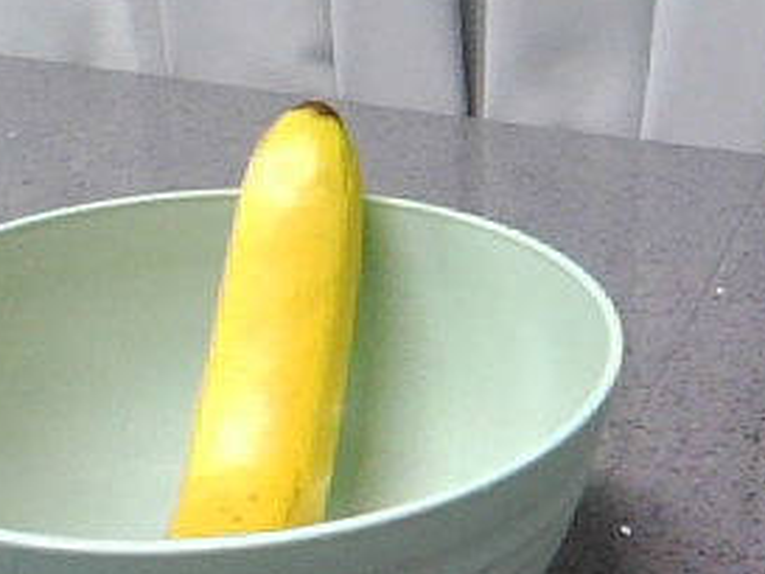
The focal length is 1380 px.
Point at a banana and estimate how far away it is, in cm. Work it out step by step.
Location: (287, 317)
Endpoints: (217, 313), (352, 340)
Apparent size = sqrt((352 - 217)**2 + (340 - 313)**2) = 138 px
True size ~ 3.8 cm
Distance from the camera = focal length * true size / apparent size = 1380 * 3.8 / 138 = 38.0 cm
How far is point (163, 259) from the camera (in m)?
0.425
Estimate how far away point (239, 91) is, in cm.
86.8
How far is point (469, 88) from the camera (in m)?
0.833
